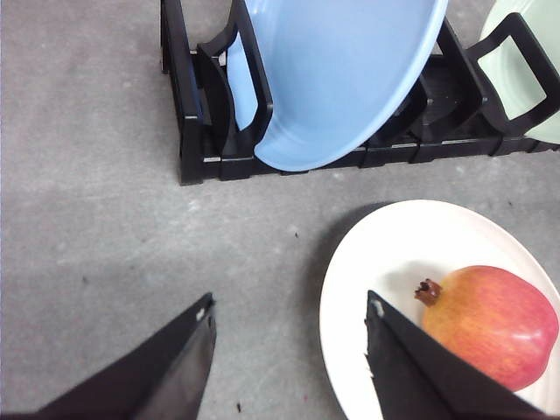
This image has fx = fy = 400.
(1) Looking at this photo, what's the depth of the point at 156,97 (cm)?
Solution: 32.7 centimeters
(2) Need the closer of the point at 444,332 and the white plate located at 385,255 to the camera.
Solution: the point at 444,332
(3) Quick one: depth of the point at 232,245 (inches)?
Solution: 11.4 inches
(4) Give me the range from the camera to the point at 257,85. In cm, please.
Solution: 26.8 centimeters
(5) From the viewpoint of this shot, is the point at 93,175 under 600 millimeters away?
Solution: yep
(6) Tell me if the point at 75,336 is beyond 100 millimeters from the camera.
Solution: yep
